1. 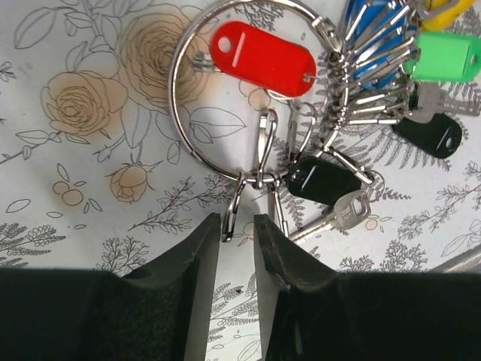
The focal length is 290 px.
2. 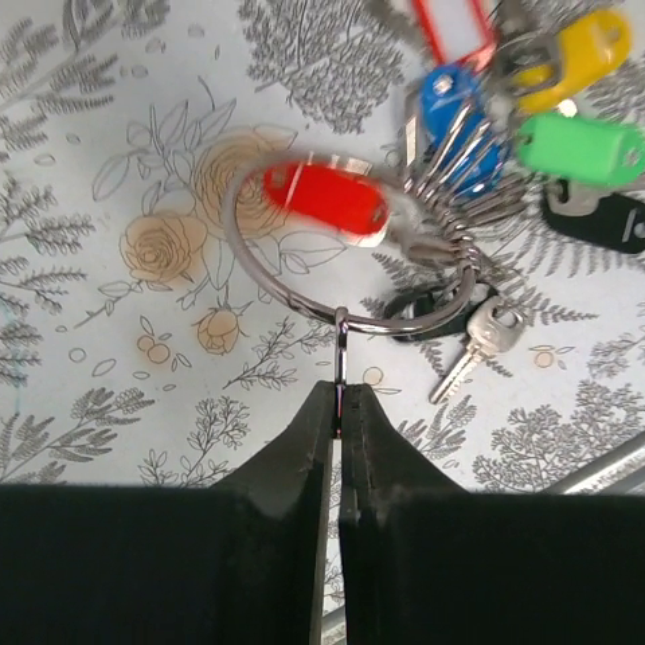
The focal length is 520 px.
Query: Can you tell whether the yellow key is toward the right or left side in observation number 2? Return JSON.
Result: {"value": "right"}
